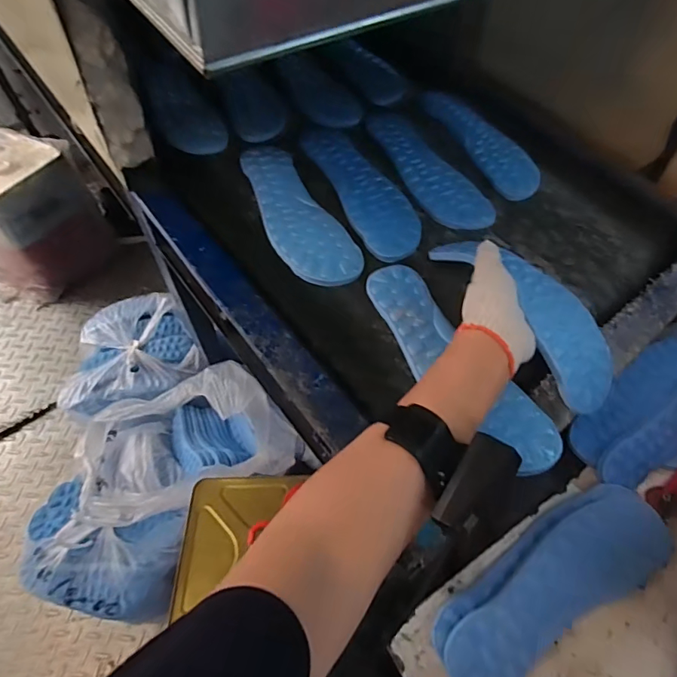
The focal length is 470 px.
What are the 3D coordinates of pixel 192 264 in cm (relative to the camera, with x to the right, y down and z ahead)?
(-16.3, -8.8, 55.0)

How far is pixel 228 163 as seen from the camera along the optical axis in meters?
0.66

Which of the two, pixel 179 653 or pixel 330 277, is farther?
pixel 330 277

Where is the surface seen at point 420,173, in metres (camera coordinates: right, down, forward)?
(0.115, -0.228, 0.624)

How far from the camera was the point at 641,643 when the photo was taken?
0.43m

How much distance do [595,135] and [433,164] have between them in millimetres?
246

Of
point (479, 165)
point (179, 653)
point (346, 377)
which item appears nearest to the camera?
point (179, 653)

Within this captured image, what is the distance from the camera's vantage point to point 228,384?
34.21 inches

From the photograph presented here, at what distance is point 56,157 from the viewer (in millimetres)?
1183

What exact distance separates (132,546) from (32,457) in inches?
18.70

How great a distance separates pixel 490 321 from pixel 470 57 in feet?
1.83

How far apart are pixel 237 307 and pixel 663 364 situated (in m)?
0.50

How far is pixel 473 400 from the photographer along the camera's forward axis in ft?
1.19

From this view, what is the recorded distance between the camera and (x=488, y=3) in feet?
2.22

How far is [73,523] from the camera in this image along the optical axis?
0.85 metres

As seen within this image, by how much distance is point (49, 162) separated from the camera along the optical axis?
1174 mm

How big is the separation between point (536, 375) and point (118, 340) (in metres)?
0.92

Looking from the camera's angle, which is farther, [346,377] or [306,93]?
[306,93]

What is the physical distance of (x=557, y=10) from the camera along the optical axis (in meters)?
0.58

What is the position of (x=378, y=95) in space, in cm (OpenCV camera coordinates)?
(6.8, -39.2, 72.9)

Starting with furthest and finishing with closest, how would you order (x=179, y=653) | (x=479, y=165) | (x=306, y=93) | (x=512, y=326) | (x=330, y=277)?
(x=306, y=93)
(x=479, y=165)
(x=330, y=277)
(x=512, y=326)
(x=179, y=653)

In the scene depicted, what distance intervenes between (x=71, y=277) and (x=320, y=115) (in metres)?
0.98
